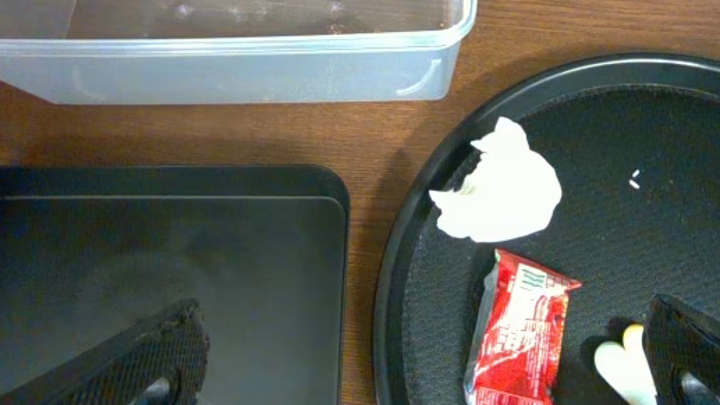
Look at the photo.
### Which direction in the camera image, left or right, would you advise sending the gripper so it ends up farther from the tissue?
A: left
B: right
A: left

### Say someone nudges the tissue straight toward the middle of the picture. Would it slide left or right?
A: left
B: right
A: left

